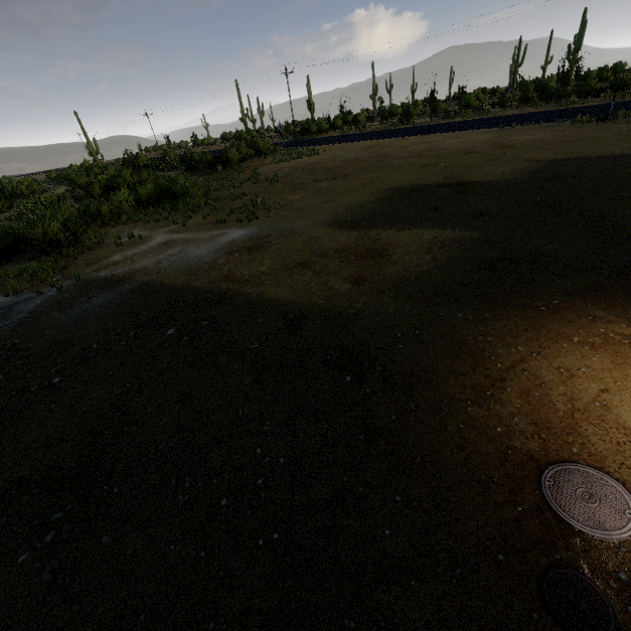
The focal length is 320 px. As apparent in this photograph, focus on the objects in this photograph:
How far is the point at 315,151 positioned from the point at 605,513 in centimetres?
2988

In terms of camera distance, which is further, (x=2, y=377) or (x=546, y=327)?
(x=2, y=377)

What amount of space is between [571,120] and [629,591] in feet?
82.1

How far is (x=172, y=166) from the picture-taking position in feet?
115

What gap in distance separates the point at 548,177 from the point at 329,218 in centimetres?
777

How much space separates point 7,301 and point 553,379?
45.4 feet

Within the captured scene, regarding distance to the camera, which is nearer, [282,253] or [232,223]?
[282,253]

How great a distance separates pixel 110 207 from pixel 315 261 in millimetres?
15638

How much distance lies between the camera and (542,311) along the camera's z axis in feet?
16.7

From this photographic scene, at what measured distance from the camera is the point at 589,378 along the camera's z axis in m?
3.75

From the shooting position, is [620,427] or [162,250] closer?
[620,427]

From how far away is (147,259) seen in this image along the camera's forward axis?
11280 millimetres

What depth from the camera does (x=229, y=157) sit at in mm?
27343

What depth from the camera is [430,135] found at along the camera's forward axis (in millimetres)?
24904

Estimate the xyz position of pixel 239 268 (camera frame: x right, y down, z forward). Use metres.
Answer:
(-2.12, -1.32, 8.91)

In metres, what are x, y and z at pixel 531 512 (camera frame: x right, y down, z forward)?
(1.82, 1.66, 2.73)

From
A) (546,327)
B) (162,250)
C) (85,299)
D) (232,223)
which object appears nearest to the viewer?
(546,327)

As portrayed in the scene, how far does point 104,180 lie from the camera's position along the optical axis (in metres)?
27.4

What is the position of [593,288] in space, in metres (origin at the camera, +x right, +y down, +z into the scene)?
(4.66, -0.46, 5.42)

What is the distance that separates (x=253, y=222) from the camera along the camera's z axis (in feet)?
42.1

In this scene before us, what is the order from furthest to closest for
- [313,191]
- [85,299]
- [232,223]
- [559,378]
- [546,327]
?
[313,191]
[232,223]
[85,299]
[546,327]
[559,378]

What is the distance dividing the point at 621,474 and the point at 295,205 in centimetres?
1333

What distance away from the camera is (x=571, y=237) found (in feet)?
23.7
